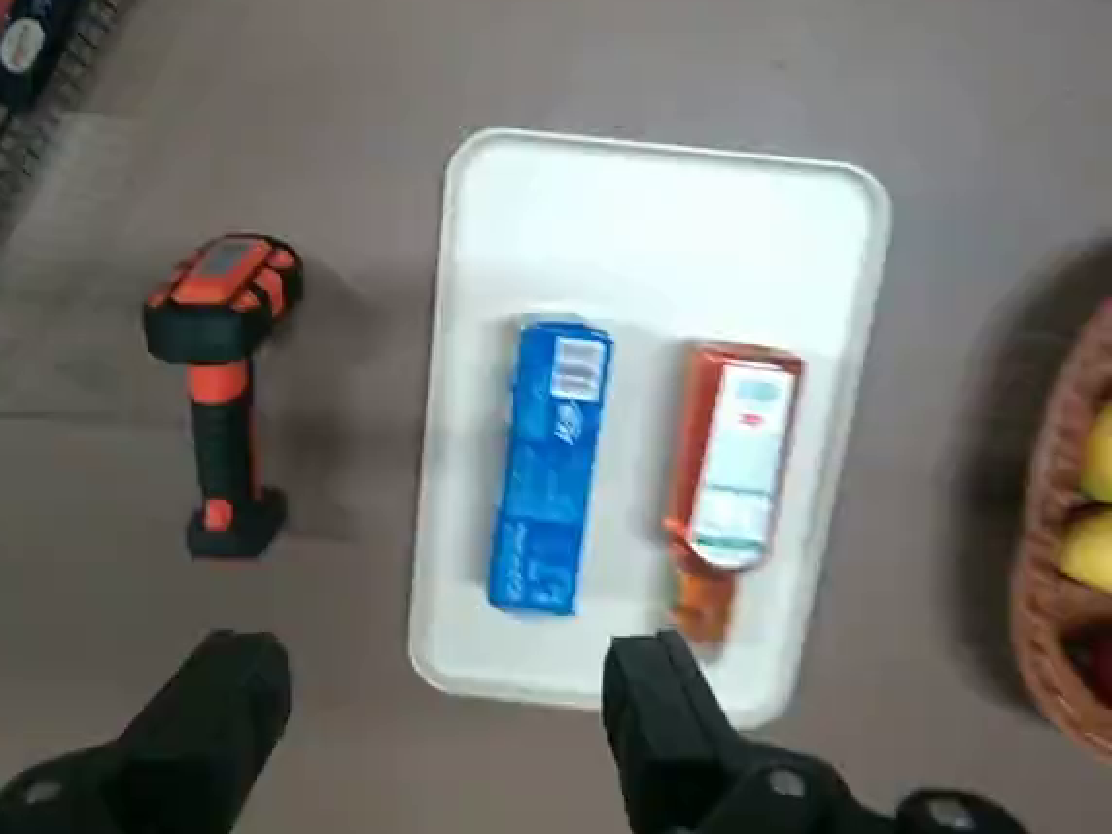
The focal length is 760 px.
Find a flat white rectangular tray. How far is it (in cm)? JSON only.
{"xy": [646, 203], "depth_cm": 45.7}
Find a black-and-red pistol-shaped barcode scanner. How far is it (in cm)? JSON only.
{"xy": [228, 387], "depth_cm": 42.2}
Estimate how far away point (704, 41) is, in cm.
43.5
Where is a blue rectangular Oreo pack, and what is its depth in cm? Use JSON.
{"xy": [549, 467], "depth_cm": 44.0}
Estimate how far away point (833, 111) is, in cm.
44.0
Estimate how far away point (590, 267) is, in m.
0.47
